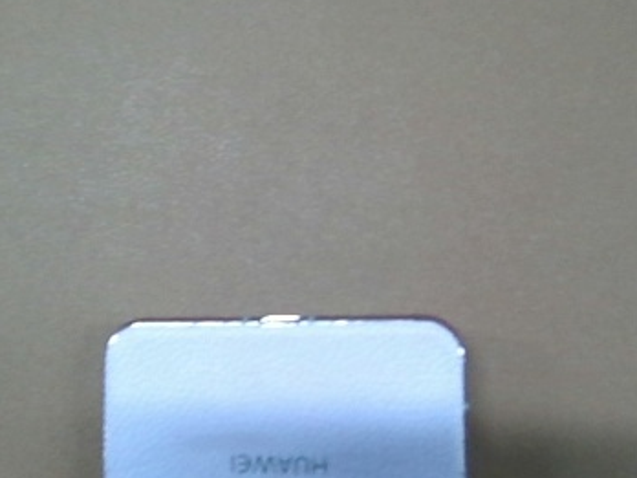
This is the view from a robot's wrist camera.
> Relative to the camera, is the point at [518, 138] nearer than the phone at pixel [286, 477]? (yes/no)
No.
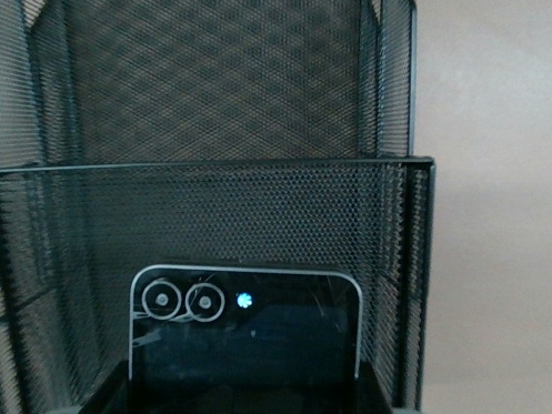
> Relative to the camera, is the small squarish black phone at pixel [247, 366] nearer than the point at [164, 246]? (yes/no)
Yes.
